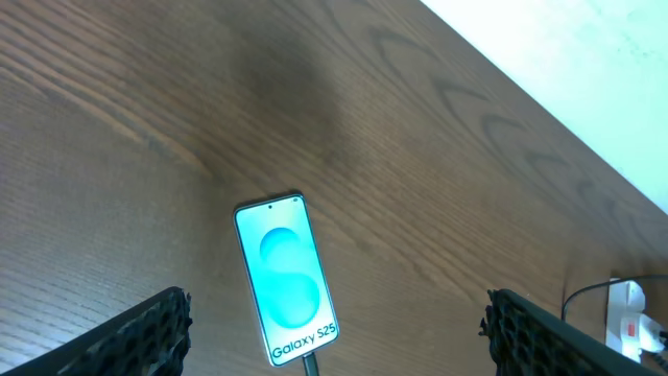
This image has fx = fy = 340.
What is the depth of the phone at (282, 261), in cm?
31.6
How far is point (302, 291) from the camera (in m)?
0.319
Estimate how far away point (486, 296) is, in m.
0.438
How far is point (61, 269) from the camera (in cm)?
24.7
